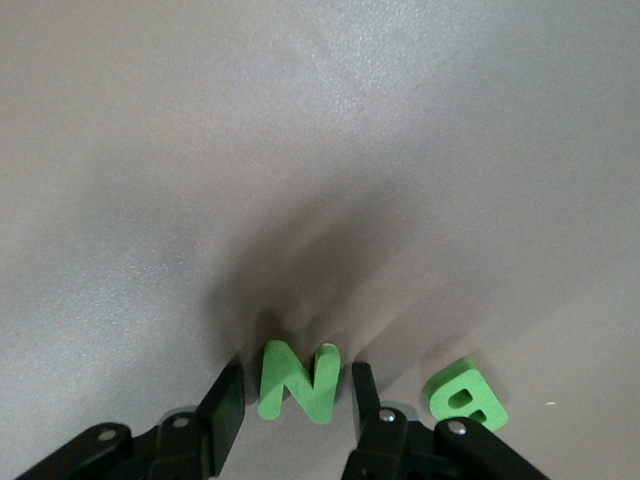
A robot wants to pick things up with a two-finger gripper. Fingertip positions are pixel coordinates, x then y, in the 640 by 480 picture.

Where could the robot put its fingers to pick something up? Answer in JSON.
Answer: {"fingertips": [[233, 374], [362, 384]]}

